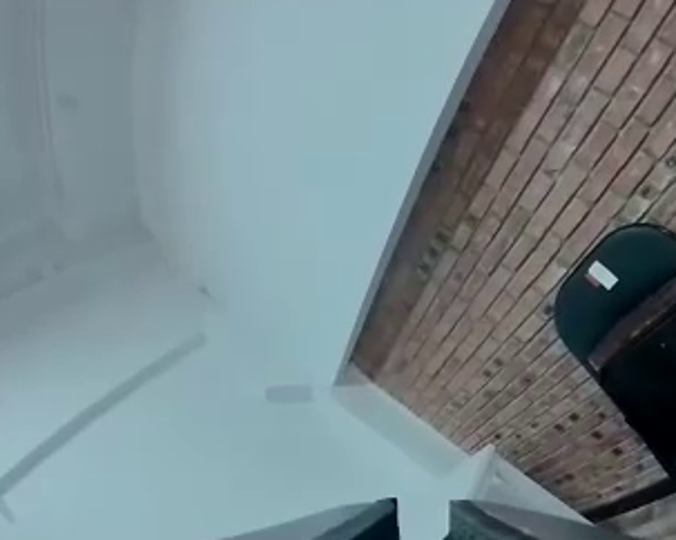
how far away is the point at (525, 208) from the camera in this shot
about 82.0 cm

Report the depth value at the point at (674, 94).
about 48.6 cm

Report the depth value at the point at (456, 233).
about 99.0 cm

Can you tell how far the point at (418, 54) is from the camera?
about 73.8 cm

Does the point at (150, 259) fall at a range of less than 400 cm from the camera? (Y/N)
Y

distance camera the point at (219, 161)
about 139.9 cm

